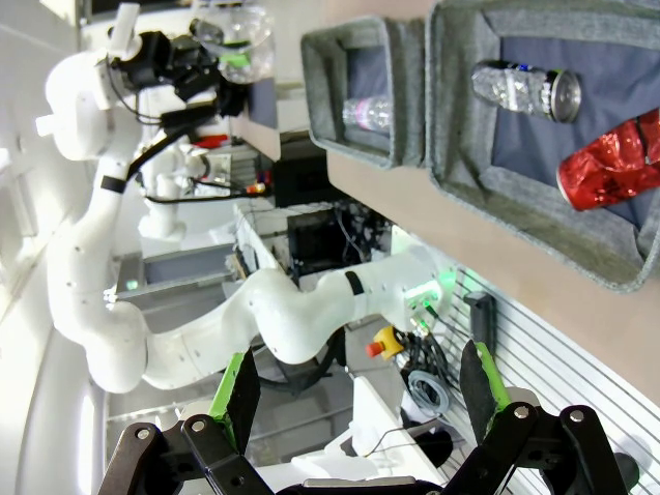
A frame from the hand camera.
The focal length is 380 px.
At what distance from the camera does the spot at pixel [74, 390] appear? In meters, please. 2.55 metres
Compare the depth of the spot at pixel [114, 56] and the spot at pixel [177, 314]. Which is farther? the spot at pixel [177, 314]
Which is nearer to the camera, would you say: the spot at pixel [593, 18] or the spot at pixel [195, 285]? the spot at pixel [593, 18]
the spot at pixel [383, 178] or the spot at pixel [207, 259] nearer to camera the spot at pixel [383, 178]
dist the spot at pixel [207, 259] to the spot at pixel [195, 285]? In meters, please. 0.36 metres
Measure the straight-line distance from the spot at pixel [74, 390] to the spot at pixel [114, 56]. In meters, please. 3.21 metres
